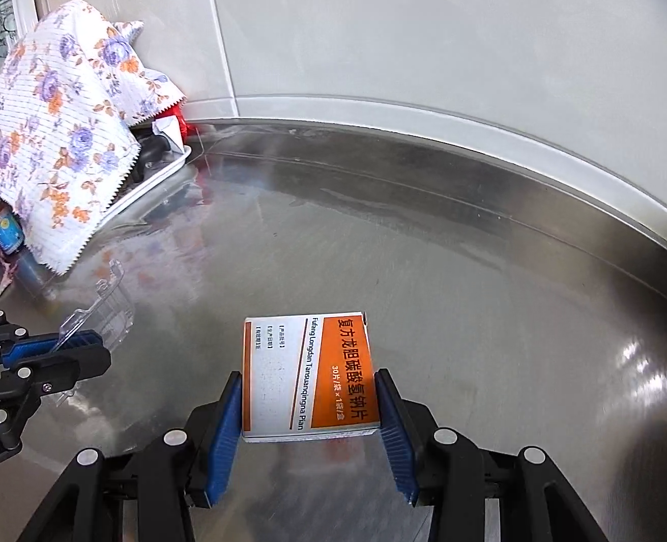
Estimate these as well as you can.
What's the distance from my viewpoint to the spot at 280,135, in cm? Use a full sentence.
The spot at 280,135 lies at roughly 33.6 cm from the camera.
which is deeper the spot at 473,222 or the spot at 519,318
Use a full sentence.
Of the spot at 473,222 and the spot at 519,318, the one with the larger depth is the spot at 473,222.
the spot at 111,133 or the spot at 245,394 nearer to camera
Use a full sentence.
Looking at the spot at 111,133 and the spot at 245,394, what sits nearer the lens is the spot at 245,394.
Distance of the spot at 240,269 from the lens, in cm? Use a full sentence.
Looking through the camera, the spot at 240,269 is about 22.8 cm away.
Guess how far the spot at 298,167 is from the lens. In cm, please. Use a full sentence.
From where the picture was taken, the spot at 298,167 is about 33.7 cm away.
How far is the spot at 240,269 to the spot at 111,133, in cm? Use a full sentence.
In the real scene, the spot at 240,269 and the spot at 111,133 are separated by 24.0 cm, point to point.
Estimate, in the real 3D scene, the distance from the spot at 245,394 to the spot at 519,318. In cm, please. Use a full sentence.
Measured in 3D, the distance from the spot at 245,394 to the spot at 519,318 is 17.7 cm.
